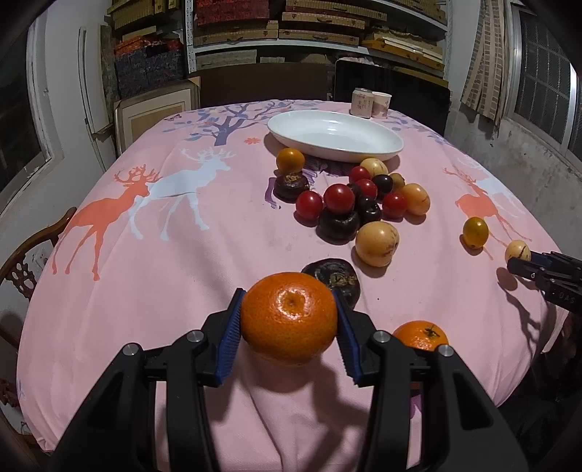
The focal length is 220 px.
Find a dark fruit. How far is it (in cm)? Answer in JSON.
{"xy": [332, 277], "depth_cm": 16.2}
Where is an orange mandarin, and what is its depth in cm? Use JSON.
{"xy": [289, 317], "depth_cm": 8.8}
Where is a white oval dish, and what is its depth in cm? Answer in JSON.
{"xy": [334, 134], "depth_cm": 42.1}
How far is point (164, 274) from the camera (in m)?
0.177
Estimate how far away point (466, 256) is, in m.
0.199
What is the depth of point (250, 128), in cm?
44.8
